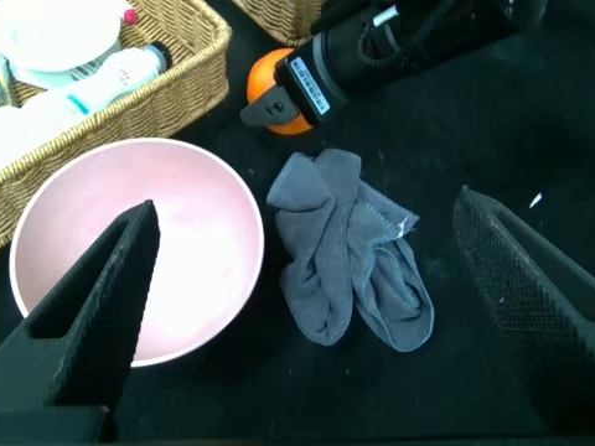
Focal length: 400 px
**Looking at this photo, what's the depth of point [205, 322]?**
27.0 cm

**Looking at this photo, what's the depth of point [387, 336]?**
27.9 cm

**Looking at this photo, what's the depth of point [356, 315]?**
30.1 cm

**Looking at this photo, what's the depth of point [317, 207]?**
28.8 cm

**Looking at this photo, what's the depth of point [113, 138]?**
29.9 cm

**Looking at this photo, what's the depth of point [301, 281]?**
27.3 cm

